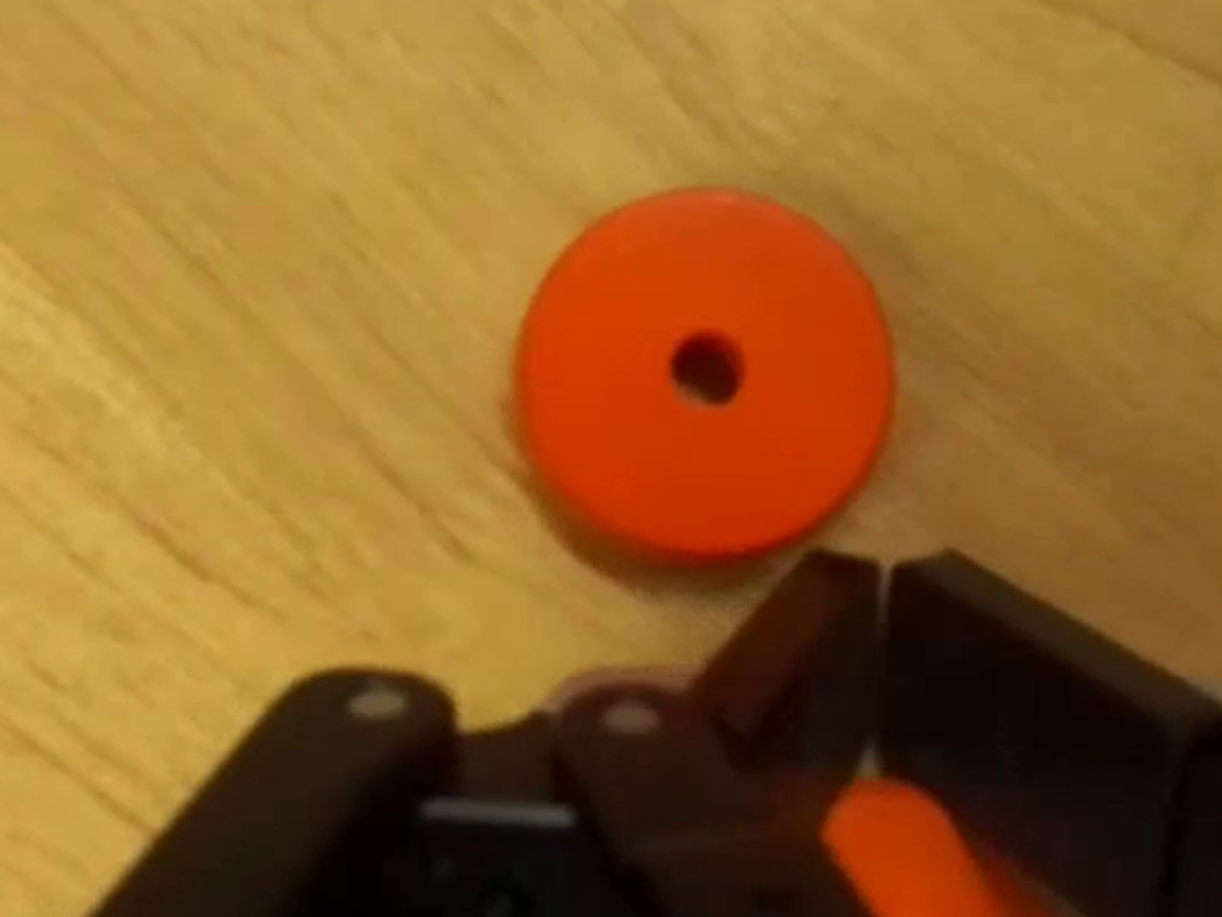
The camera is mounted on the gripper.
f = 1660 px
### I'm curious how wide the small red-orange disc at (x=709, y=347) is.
Just about 3.6 cm.

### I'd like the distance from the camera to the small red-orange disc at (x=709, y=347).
That's 16.1 cm.

